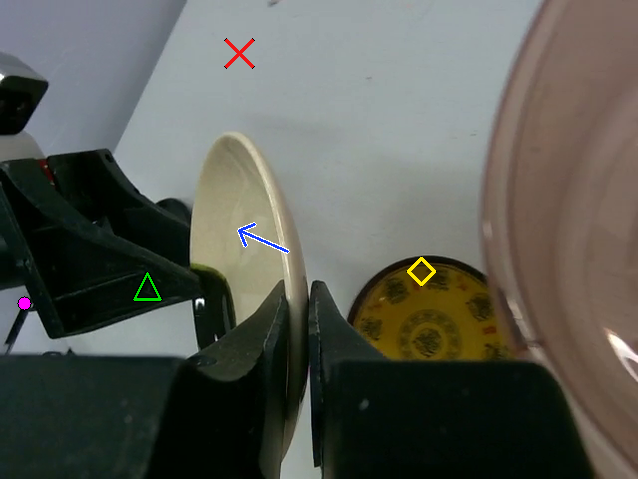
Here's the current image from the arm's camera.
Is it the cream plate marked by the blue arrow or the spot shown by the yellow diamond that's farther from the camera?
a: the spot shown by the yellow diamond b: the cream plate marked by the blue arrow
a

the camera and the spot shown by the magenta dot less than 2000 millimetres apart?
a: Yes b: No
a

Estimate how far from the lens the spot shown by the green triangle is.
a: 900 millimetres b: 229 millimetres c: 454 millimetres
b

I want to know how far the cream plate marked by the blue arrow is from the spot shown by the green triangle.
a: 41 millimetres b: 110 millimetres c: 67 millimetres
c

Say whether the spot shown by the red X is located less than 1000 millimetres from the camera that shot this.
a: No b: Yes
b

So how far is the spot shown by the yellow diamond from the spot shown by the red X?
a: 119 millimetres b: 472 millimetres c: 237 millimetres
b

